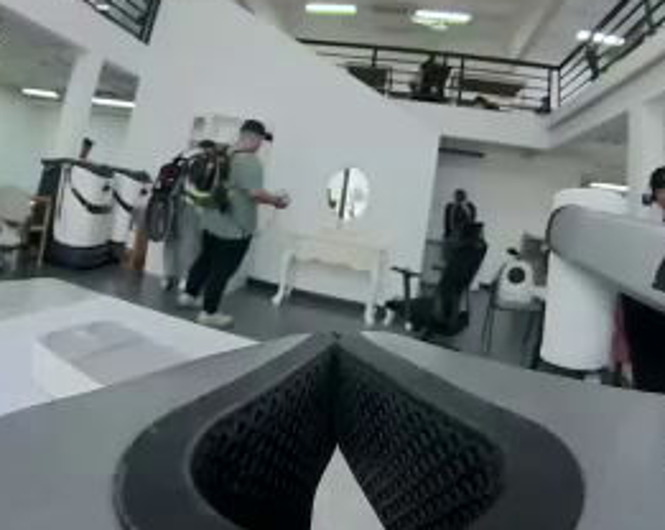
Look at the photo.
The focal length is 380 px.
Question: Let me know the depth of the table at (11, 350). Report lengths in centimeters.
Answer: 69.1 centimeters

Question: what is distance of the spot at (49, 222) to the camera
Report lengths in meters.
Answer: 3.236 meters

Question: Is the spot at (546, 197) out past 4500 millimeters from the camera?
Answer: Yes

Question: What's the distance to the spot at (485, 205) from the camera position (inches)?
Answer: 239.6 inches

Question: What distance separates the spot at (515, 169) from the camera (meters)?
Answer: 5.987 meters

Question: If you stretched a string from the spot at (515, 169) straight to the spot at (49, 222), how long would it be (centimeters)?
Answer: 653.9 centimeters

